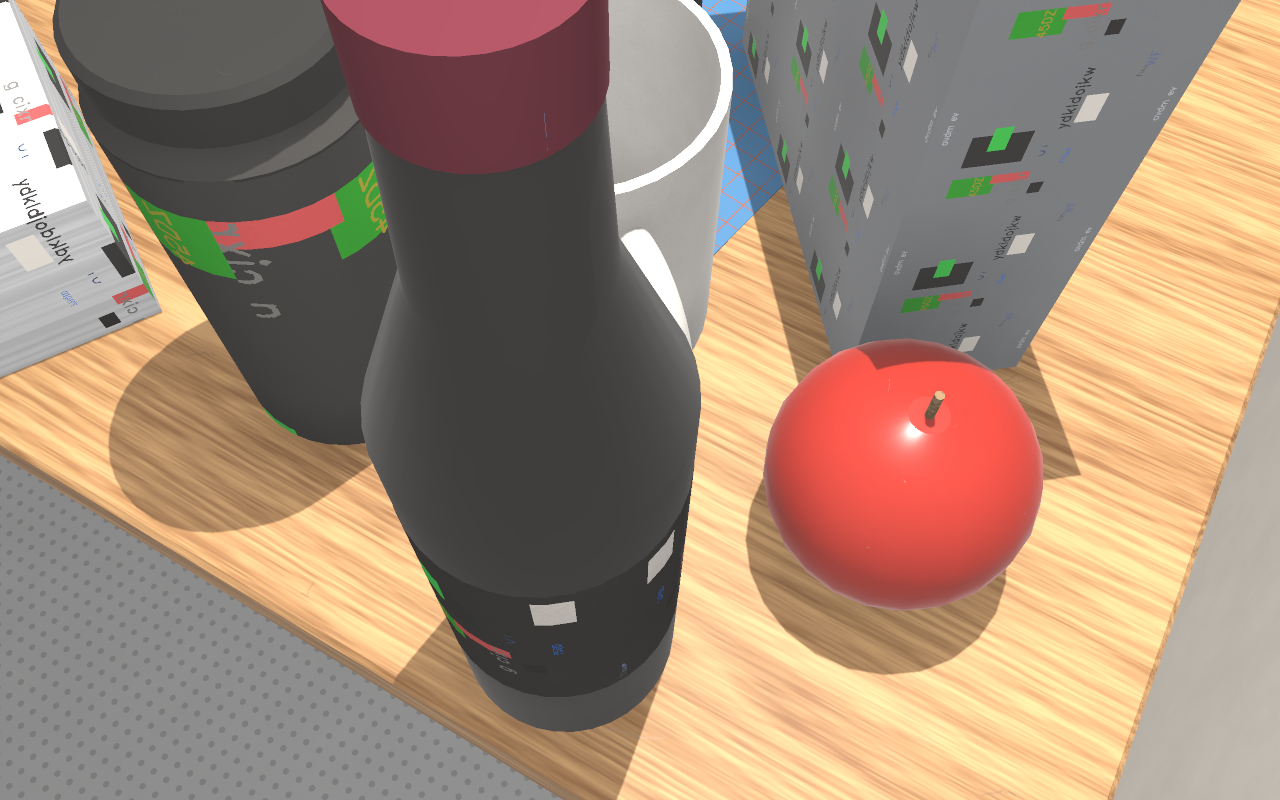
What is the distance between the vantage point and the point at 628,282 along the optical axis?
0.529 ft

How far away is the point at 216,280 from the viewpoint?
10.26 inches

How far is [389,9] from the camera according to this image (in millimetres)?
107

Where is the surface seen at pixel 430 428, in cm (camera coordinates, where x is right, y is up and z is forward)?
(-3.2, -0.4, 16.5)

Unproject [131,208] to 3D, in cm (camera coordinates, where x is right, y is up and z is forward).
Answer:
(-17.9, 6.8, 38.5)

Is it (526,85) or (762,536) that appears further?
(762,536)

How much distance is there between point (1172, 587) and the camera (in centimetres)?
32.1

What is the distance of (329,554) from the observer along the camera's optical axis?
1.062 ft

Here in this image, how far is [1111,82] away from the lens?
0.241 m

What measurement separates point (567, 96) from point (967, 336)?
24.3cm

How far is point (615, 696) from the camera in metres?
0.279

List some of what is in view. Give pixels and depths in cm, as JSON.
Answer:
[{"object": "jar", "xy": [247, 184], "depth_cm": 22.9}]

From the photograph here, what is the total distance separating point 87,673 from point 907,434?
3.041ft

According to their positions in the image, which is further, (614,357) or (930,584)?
(930,584)

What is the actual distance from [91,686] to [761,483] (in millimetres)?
849

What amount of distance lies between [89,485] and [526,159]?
0.271 meters

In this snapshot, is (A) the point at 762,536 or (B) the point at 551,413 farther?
(A) the point at 762,536

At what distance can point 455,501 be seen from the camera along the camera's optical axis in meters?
0.173
